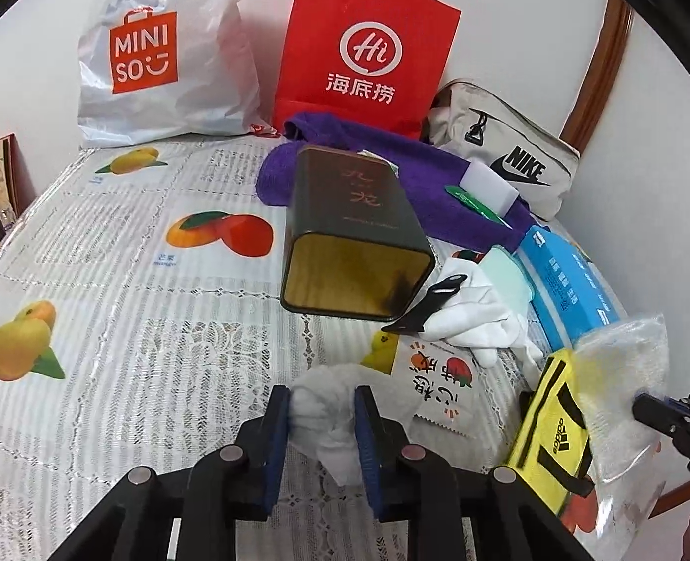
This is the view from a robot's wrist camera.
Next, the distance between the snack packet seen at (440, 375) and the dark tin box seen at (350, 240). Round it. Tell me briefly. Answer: Somewhere around 0.10 m.
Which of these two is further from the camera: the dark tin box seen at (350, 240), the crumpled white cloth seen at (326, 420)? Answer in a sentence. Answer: The farther one is the dark tin box.
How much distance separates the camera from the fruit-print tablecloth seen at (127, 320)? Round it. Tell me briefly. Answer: 0.15 m from the camera.
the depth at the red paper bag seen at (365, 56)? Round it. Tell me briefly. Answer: Maybe 0.34 m.
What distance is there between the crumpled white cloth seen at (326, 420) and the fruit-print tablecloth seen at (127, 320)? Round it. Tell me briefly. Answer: Looks like 0.13 m.
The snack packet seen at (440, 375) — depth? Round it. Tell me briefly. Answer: Looks like 0.17 m.
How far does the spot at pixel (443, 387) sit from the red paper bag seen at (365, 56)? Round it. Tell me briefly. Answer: roughly 0.41 m
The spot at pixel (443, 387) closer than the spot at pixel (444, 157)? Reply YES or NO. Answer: YES
